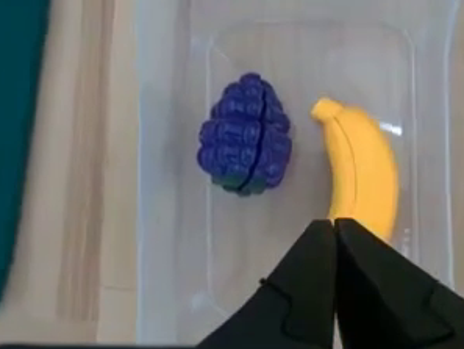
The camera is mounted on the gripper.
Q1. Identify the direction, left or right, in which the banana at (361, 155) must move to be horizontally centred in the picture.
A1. left

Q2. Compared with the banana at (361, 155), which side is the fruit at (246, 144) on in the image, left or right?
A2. left

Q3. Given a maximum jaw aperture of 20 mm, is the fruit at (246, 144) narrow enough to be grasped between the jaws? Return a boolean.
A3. false

